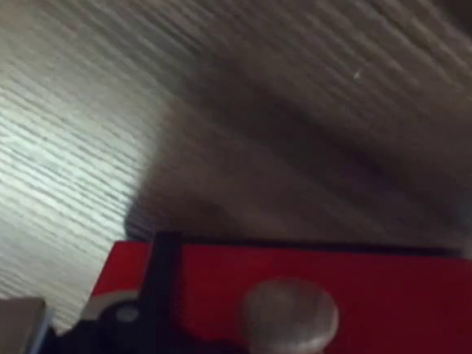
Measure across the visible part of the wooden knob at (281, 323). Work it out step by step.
Real size ≈ 2.3 cm
Edge pixels: (241, 308), (330, 343)
Size in pixels = √((330 − 241)² + (343 − 308)²) = 96 px
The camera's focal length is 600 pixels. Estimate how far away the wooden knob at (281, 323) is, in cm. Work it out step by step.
Depth = focal length × real size ÷ size in pixels = 600 × 2.3 ÷ 96 = 14.4 cm
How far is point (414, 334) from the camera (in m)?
0.153
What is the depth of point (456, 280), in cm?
17.0
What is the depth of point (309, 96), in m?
0.165
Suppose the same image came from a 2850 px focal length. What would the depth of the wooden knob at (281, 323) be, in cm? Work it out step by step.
Depth = focal length × real size ÷ size in pixels = 2850 × 2.3 ÷ 96 = 68.3 cm
